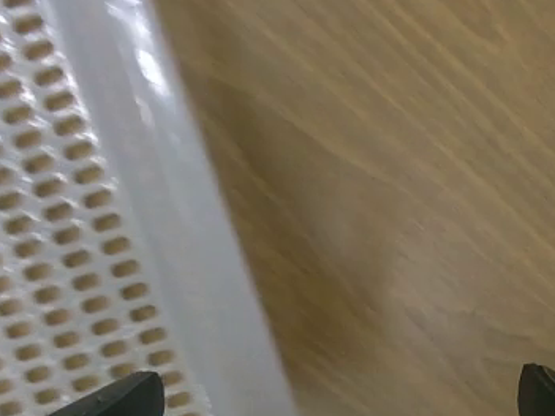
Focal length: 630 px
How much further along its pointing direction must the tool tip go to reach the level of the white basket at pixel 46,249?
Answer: about 93 millimeters
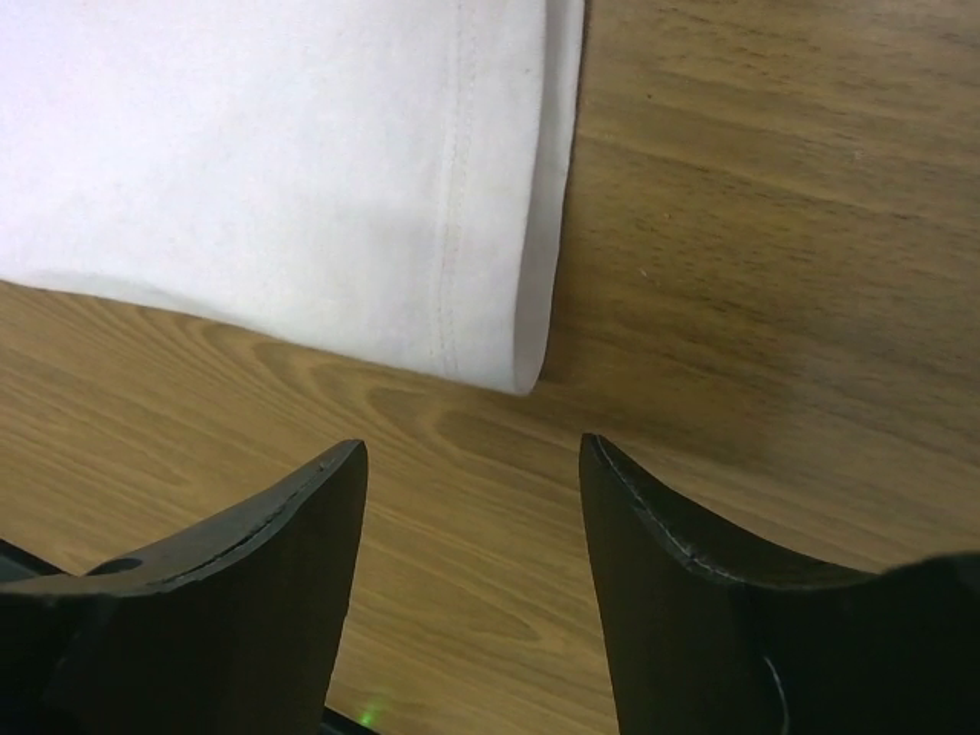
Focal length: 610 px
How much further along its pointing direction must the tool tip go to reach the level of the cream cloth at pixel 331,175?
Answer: about 52 millimeters
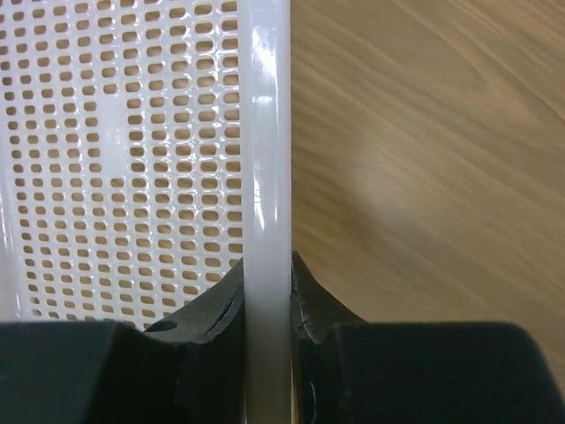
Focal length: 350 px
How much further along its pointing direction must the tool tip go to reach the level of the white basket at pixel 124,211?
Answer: about 71 millimeters
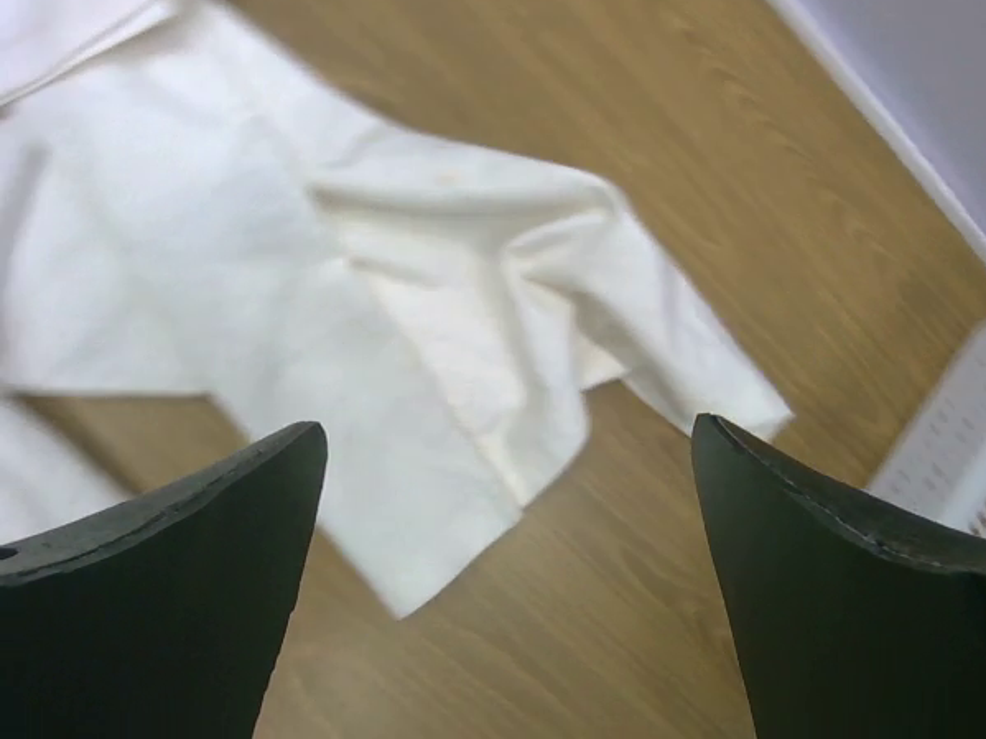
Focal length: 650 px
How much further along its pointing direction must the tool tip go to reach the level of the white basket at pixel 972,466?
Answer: about 86 millimeters
